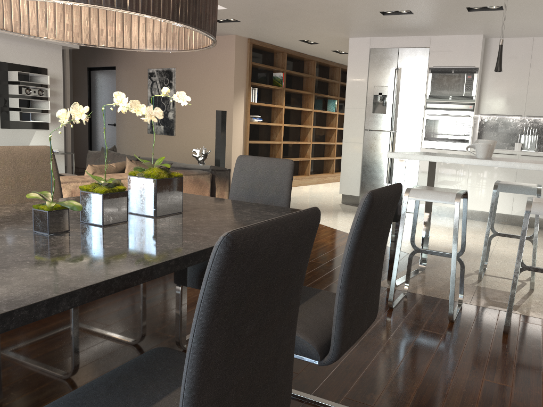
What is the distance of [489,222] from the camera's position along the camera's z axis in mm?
3536

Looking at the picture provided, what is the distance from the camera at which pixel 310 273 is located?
12.1 feet

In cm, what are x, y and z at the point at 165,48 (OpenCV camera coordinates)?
(-42, -63, 194)

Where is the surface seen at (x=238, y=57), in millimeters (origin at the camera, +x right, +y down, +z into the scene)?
(-505, -2309, 7467)

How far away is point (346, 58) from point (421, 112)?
114 inches

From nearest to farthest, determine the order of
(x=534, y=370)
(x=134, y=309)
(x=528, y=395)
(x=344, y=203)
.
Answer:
1. (x=134, y=309)
2. (x=528, y=395)
3. (x=534, y=370)
4. (x=344, y=203)

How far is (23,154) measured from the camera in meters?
2.47

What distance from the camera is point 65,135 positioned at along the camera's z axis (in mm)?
8112

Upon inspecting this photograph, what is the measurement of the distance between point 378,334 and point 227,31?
19.0 feet

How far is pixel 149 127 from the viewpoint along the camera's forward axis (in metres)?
8.90

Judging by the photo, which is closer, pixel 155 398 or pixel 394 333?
pixel 155 398

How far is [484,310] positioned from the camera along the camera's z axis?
3.00 metres

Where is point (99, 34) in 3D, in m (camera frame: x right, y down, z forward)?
(-0.60, -0.60, 1.72)

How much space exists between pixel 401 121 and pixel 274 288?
6090 millimetres

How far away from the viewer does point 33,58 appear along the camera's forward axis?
7190 millimetres

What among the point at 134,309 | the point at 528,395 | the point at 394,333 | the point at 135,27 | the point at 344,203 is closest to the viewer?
the point at 135,27

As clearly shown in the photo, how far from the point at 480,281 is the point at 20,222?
323cm

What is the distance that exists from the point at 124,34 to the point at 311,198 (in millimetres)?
6066

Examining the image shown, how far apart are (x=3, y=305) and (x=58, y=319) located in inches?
25.9

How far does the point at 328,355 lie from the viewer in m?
1.47

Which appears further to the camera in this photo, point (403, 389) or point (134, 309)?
point (403, 389)

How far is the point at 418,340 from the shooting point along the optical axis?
2552 mm

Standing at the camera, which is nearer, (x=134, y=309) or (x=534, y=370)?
(x=134, y=309)
